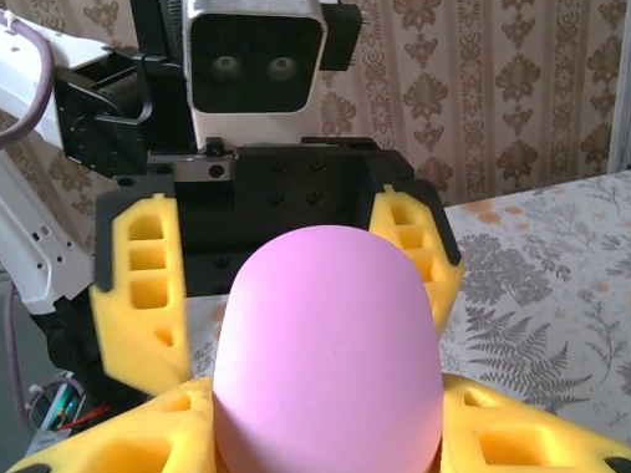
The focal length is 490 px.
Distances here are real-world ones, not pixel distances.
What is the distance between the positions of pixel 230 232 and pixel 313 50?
80 millimetres

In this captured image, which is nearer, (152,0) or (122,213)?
(122,213)

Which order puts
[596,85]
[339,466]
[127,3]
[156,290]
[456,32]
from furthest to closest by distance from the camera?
1. [596,85]
2. [456,32]
3. [127,3]
4. [156,290]
5. [339,466]

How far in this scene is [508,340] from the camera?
508 millimetres

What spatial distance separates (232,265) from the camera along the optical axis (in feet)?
0.642

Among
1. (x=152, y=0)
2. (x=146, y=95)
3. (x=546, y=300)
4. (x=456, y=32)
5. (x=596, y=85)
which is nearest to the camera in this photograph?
(x=152, y=0)

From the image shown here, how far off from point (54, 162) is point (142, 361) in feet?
2.364

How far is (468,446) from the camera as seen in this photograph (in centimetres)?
6.8

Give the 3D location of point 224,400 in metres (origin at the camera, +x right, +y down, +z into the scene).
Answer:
(-0.015, 0.027, 0.082)

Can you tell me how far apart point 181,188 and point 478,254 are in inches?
20.54

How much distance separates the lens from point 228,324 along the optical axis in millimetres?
90

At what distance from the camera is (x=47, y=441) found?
20.38 inches

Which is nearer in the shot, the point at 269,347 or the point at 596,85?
the point at 269,347

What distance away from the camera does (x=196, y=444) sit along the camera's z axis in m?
0.069

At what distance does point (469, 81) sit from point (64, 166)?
2.084 ft

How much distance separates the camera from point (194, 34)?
0.136 m

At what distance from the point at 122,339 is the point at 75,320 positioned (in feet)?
1.232

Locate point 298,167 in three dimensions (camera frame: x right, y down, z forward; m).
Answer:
(-0.007, -0.027, 0.191)

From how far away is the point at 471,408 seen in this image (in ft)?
0.255

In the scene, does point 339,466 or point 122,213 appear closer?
point 339,466

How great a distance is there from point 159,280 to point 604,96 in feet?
2.670

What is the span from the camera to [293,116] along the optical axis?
7.59 inches

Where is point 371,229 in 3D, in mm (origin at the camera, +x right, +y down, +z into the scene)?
(20, -2, 173)
